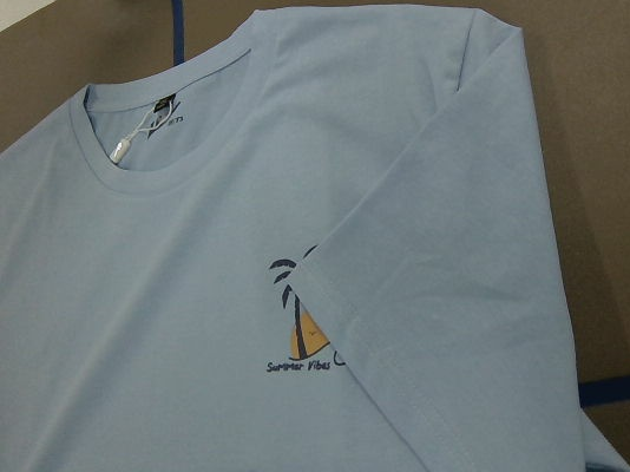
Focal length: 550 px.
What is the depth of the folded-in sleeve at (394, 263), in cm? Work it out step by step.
Actual span ~ 14.7 cm
Edges: (291, 281), (554, 237)
Span in the image = sqrt((554 - 291)**2 + (281 - 237)**2) = 267 px
Depth = focal length * actual span / span in the image = 550 * 14.7 / 267 = 30.3 cm
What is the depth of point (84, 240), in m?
0.395
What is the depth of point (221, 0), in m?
0.413
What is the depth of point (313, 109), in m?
0.348
